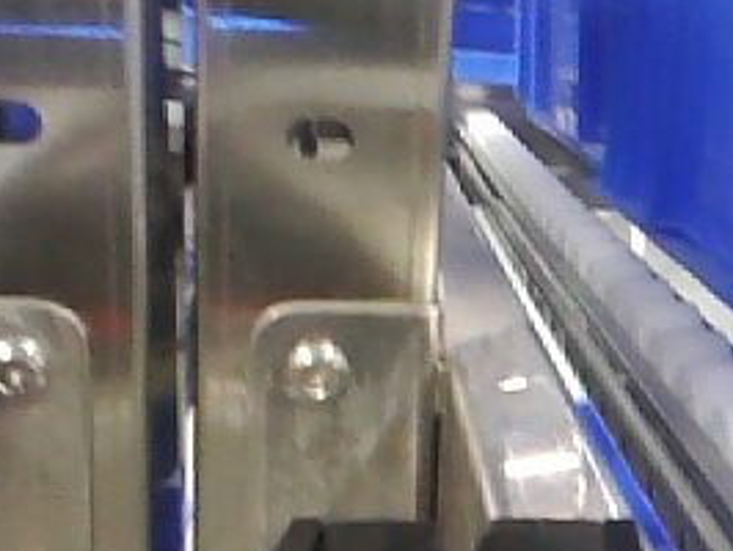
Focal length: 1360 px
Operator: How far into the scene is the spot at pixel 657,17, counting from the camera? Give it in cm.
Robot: 52.6
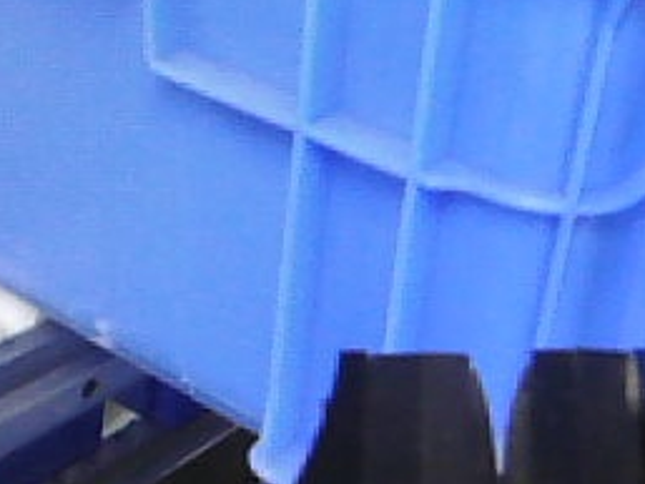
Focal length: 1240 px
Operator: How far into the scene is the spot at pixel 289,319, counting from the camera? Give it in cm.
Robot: 25.9
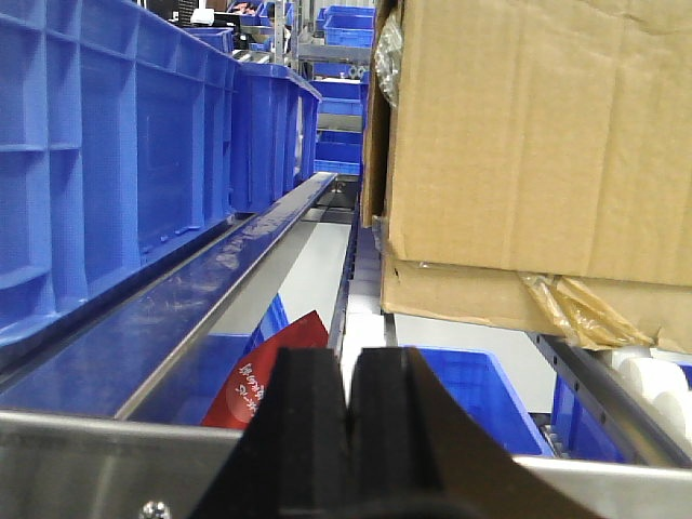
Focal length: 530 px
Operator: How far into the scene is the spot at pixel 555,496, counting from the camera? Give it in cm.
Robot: 6.5
